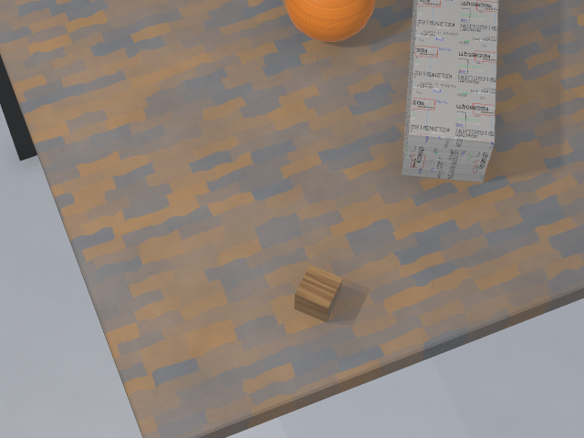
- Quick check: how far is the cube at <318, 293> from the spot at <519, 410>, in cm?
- 91.7 centimetres
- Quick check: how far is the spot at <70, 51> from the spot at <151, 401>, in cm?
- 34.8 centimetres
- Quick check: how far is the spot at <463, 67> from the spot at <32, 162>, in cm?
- 111.2 centimetres
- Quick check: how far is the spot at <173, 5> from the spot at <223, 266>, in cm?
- 27.5 centimetres
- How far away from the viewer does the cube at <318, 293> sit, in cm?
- 102.0 centimetres
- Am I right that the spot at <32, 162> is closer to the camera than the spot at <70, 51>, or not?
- nope
